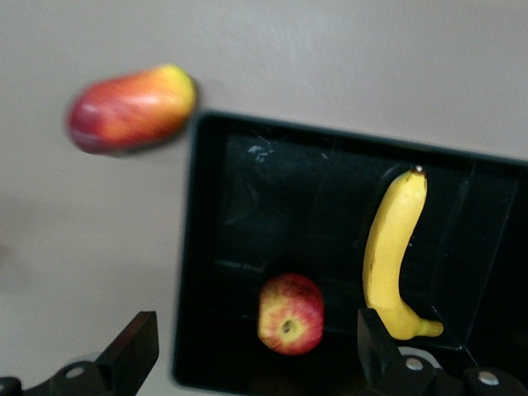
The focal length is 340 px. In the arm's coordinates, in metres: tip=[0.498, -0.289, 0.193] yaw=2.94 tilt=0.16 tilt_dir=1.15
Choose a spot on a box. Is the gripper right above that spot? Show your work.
Box: at (285, 196)
Going straight down, the gripper lands at: (277, 201)
Error right in the image ~ 0.008 m
Error up in the image ~ 0.007 m
Image right, in the arm's axes = (cos(yaw), sin(yaw)) = (cos(2.94), sin(2.94)) = (-0.980, 0.200)
Image up, in the arm's axes = (-sin(yaw), cos(yaw)) = (-0.200, -0.980)
Move = error right * image right + error up * image up = 0.008 * (-0.980, 0.200) + 0.007 * (-0.200, -0.980) = (-0.009, -0.005) m
Goal = tip + move = (0.498, -0.289) + (-0.009, -0.005) = (0.489, -0.294) m
Distance to move = sqrt((-0.009)**2 + (-0.005)**2) = 0.010 m
Lined up (within 0.02 m)? 0.010 < 0.02, so yes
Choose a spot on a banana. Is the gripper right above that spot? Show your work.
Banana: at (400, 209)
Going straight down, the gripper lands at: (277, 201)
Error right in the image ~ 0.117 m
Error up in the image ~ 0.001 m
Image right, in the arm's axes = (cos(yaw), sin(yaw)) = (cos(2.94), sin(2.94)) = (-0.980, 0.200)
Image up, in the arm's axes = (-sin(yaw), cos(yaw)) = (-0.200, -0.980)
Move = error right * image right + error up * image up = 0.117 * (-0.980, 0.200) + 0.001 * (-0.200, -0.980) = (-0.115, 0.022) m
Goal = tip + move = (0.498, -0.289) + (-0.115, 0.022) = (0.383, -0.267) m
Distance to move = sqrt((-0.115)**2 + 0.022**2) = 0.117 m
Lined up (within 0.02 m)? 0.117 >= 0.02, so no
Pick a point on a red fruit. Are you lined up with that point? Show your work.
Red fruit: at (291, 299)
Going straight down, the gripper lands at: (277, 201)
Error right in the image ~ 0.013 m
Error up in the image ~ -0.080 m
Image right, in the arm's axes = (cos(yaw), sin(yaw)) = (cos(2.94), sin(2.94)) = (-0.980, 0.200)
Image up, in the arm's axes = (-sin(yaw), cos(yaw)) = (-0.200, -0.980)
Move = error right * image right + error up * image up = 0.013 * (-0.980, 0.200) + (-0.080) * (-0.200, -0.980) = (0.003, 0.081) m
Goal = tip + move = (0.498, -0.289) + (0.003, 0.081) = (0.501, -0.208) m
Distance to move = sqrt(0.003**2 + 0.081**2) = 0.081 m
Lined up (within 0.02 m)? 0.081 >= 0.02, so no
